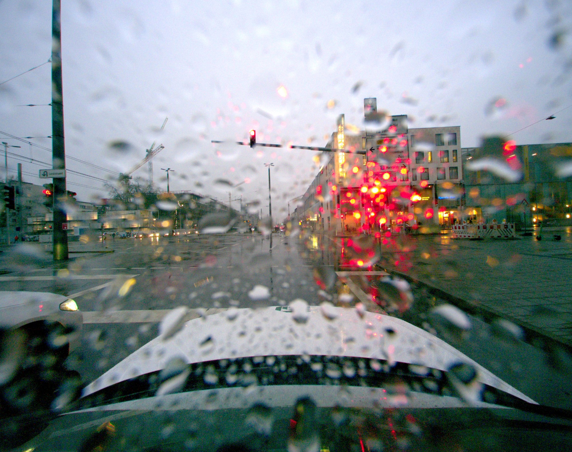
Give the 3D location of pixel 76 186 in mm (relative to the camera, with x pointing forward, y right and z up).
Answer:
(10431, -10426, 1840)

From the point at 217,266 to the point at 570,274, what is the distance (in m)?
9.82

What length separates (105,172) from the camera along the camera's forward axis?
11087 mm

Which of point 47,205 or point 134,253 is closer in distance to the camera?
point 47,205

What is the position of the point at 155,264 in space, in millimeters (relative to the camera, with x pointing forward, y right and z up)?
(8587, -5420, -1553)

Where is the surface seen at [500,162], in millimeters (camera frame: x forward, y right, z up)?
(47194, 46379, 13645)

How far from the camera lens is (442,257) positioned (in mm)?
8622

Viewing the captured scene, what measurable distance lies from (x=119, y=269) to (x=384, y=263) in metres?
9.87

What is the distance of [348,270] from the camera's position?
6.95 metres

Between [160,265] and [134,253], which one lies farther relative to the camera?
[134,253]

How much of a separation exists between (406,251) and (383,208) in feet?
133

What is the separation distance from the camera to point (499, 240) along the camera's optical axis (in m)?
14.7

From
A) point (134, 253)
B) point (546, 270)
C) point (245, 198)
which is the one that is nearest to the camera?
point (546, 270)

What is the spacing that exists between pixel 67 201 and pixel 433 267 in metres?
15.8

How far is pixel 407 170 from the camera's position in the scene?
10401 millimetres

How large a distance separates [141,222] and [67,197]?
6784cm

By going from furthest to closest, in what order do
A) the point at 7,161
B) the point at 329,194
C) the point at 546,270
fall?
the point at 329,194, the point at 7,161, the point at 546,270

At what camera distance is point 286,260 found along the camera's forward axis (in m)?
8.97

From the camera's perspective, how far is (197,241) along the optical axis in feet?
137

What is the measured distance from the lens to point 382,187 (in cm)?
4577

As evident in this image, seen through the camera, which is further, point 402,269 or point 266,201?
point 266,201

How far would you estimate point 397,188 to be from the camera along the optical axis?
47.9m

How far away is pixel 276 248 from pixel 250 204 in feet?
86.8
